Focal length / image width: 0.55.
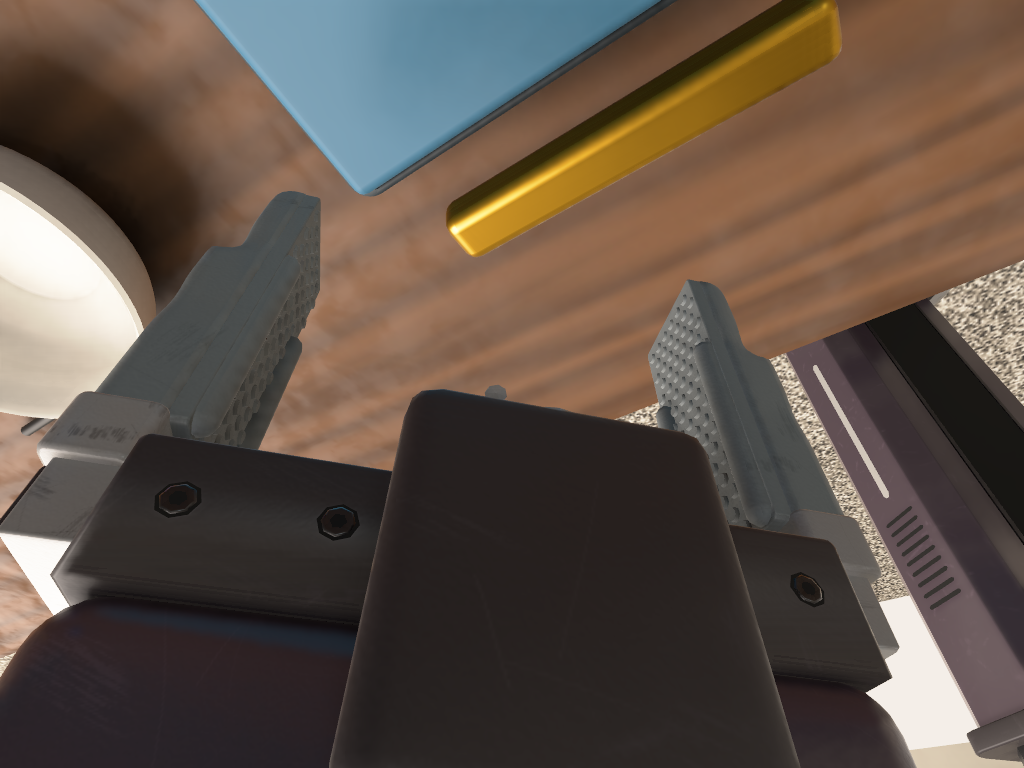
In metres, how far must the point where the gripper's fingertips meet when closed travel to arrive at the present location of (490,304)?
0.146

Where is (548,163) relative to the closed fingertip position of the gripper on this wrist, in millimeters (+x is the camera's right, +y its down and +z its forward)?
(15, -43, 28)

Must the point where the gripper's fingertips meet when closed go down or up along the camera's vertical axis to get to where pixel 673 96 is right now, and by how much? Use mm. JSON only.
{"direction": "up", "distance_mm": 57}

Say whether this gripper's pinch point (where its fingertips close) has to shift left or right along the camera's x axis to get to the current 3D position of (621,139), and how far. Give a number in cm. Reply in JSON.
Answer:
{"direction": "right", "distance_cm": 3.7}

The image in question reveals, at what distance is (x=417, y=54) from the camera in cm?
16.9

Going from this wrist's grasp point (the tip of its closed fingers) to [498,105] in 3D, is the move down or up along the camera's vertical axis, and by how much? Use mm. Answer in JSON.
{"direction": "up", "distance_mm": 60}

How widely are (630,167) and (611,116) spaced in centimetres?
1.7

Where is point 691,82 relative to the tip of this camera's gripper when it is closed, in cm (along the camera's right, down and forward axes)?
(5.5, -6.0, 1.1)

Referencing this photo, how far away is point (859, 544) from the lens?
0.095 metres

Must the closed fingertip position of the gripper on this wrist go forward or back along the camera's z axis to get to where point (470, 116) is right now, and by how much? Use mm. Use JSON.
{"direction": "forward", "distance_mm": 24}

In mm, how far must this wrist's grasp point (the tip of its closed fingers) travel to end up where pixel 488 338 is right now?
161

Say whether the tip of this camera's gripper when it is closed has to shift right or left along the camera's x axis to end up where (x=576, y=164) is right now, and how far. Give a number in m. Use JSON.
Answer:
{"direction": "right", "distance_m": 0.023}

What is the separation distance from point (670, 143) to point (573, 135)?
0.030m

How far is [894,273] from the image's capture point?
0.936ft

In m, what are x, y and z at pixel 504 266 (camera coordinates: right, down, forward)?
(-0.004, -0.058, 0.285)

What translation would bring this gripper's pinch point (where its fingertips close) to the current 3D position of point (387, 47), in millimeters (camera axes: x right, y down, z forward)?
(-33, -71, 11)

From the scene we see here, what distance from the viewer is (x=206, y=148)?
0.247 metres

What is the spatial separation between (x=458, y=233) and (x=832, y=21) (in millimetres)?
123

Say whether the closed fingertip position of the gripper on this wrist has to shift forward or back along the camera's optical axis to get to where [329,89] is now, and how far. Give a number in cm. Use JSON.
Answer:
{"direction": "forward", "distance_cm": 1.9}

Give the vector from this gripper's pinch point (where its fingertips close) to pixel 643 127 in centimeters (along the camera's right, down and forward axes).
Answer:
(4.3, -5.1, 1.8)
